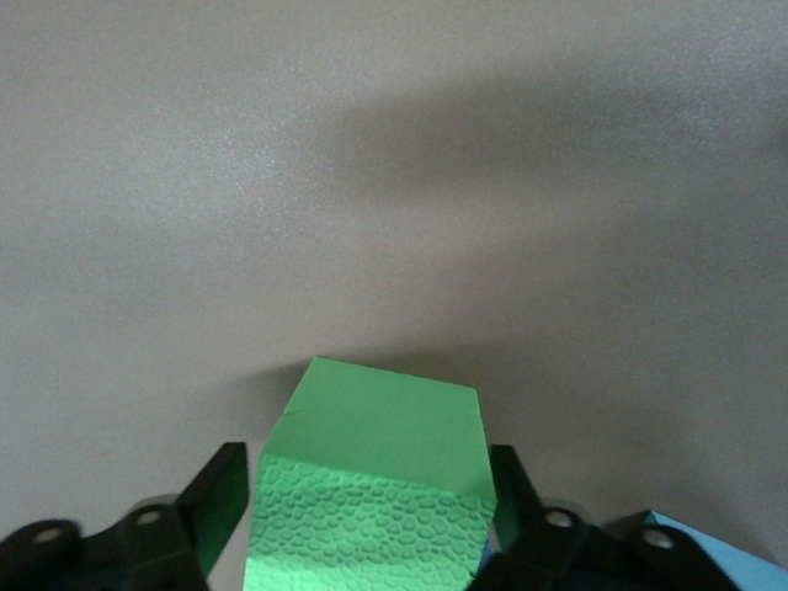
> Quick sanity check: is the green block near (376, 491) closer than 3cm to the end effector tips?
No
